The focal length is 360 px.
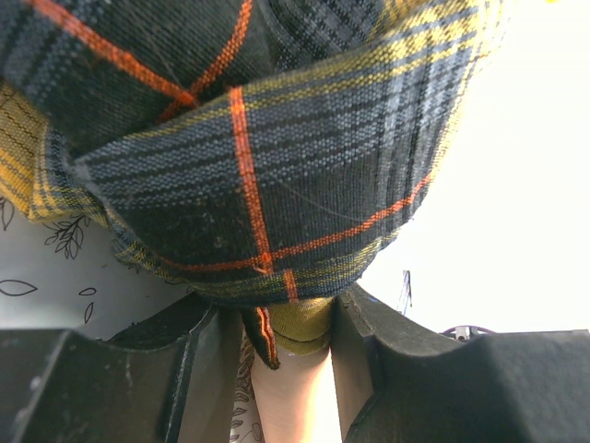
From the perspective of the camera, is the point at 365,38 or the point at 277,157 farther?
the point at 365,38

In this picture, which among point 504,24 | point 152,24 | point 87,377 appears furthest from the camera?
point 504,24

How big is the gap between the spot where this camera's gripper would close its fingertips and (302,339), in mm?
45

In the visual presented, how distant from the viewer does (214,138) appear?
0.075 metres

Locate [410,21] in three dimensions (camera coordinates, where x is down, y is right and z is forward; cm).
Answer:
(-4.3, 2.6, 7.6)

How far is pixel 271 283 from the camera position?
0.315ft

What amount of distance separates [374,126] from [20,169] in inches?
3.43

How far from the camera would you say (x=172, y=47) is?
2.68 inches

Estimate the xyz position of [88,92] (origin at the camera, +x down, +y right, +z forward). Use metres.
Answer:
(-0.025, -0.038, 0.068)

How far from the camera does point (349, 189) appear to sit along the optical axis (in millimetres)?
87

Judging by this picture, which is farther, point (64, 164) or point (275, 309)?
point (275, 309)

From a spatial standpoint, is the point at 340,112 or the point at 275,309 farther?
the point at 275,309

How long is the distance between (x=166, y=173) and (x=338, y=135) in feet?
0.124

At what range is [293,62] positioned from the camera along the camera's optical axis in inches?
3.89

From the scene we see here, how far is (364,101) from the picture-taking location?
0.077m

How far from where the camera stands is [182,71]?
72 millimetres

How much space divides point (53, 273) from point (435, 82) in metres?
0.102

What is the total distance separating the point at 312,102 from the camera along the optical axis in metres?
0.076

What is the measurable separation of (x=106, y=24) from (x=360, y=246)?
0.077 m

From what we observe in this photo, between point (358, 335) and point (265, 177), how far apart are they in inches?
1.51

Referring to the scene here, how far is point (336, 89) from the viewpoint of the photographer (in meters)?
0.075

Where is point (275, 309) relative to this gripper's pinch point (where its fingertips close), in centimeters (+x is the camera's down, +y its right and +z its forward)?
(0.7, -0.2, -4.3)

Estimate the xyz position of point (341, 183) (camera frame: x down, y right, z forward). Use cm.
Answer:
(-1.0, 1.3, 8.5)

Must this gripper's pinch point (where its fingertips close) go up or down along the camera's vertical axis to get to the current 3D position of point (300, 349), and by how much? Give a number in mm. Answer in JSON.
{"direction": "down", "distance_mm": 22}

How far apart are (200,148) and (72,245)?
4.6 cm

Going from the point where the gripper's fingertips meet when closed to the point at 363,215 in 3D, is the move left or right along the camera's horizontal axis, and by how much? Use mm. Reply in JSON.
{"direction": "right", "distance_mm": 21}

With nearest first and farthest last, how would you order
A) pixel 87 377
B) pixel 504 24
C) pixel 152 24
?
pixel 87 377 → pixel 152 24 → pixel 504 24
